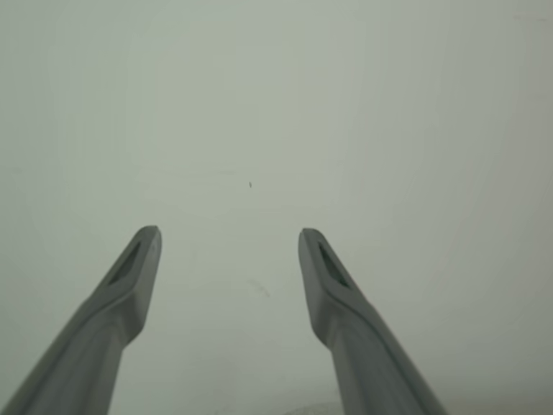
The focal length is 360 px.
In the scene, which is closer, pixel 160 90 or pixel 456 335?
pixel 160 90

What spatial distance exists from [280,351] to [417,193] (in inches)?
12.48

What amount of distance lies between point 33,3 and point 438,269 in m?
0.694

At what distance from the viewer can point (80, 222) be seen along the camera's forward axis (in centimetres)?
49.7

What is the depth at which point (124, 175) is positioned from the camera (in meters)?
0.492

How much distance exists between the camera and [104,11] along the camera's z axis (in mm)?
454

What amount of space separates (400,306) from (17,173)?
0.614 metres

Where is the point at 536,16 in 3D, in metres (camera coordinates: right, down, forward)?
(0.342, -0.252, 0.492)

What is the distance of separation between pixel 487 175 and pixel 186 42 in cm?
45.8

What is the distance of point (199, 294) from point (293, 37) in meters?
0.394

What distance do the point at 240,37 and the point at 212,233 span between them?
0.276 metres

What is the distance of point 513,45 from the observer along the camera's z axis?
496 mm

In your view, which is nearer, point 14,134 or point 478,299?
point 14,134

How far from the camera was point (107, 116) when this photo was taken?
1.565 feet

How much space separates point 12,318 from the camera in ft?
1.680

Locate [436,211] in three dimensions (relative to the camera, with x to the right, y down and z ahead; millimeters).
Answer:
(227, 7, 531)

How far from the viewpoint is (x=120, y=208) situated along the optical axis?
49.9 centimetres

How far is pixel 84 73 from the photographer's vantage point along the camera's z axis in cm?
46.5

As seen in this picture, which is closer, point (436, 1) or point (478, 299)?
point (436, 1)

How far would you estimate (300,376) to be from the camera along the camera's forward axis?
0.564m

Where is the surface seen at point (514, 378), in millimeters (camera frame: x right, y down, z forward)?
(382, 276, 589)
